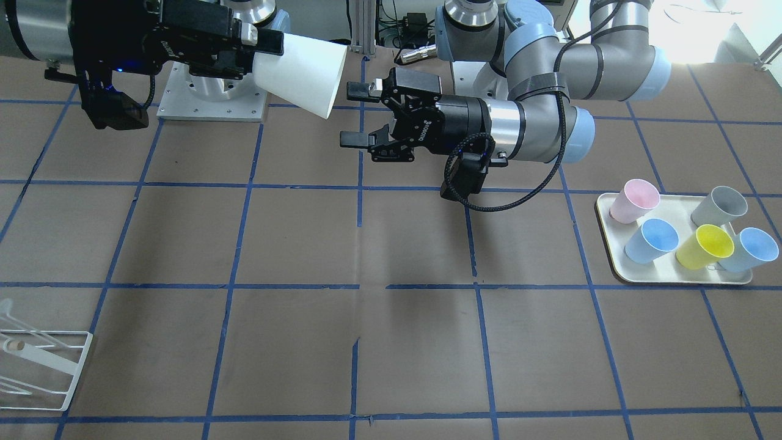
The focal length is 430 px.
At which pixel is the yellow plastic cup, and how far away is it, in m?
(710, 244), 0.884 m
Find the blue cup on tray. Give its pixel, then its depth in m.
(655, 238), 0.895 m
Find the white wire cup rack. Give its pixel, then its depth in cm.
(19, 350), 60.9 cm
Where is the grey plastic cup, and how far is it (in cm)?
(724, 204), 93.2 cm
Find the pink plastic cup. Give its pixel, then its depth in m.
(638, 197), 0.939 m
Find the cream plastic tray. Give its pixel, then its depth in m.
(650, 236), 0.895 m
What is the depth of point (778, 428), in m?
0.755
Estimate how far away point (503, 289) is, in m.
0.865
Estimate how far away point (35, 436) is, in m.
0.693
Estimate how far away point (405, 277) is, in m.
0.867
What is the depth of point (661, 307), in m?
0.863
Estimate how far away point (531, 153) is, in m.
0.548
